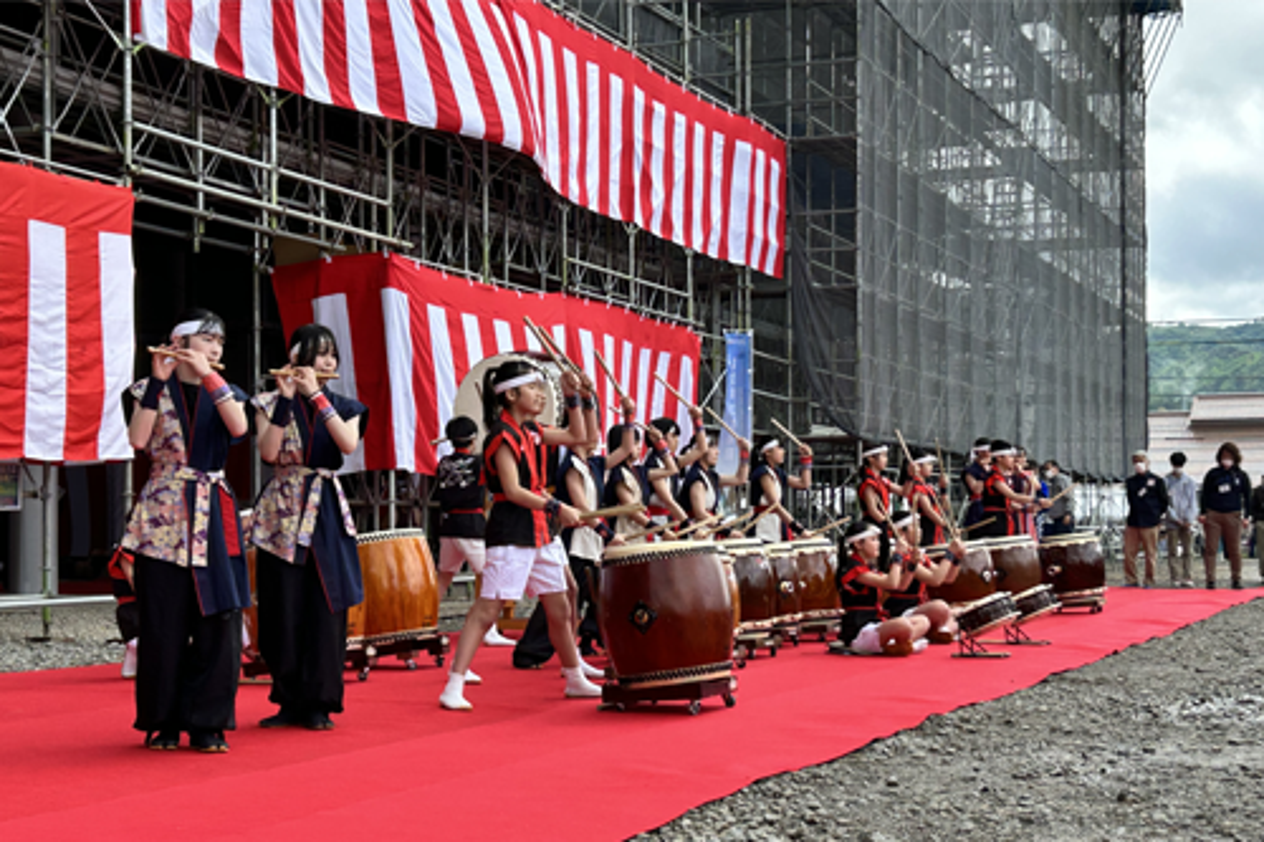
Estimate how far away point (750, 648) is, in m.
9.797
